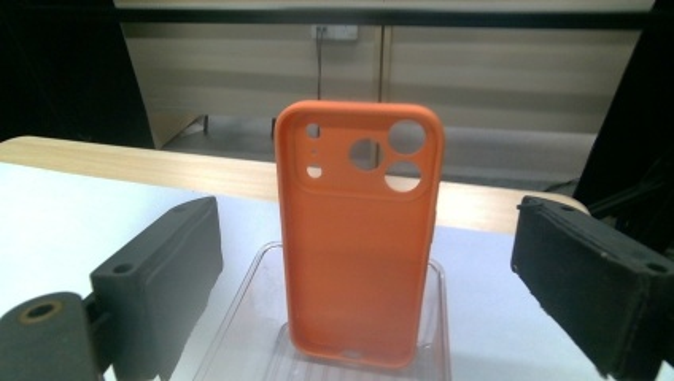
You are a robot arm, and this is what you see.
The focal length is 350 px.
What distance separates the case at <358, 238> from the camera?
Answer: 18cm.
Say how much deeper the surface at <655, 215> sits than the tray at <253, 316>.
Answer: 81cm.
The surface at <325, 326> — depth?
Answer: 20cm.
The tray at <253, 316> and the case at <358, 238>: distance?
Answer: 10cm.
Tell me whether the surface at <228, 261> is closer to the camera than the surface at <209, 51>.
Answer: Yes.
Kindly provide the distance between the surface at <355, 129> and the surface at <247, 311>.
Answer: 14cm.
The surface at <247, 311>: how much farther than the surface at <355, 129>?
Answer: 6cm.
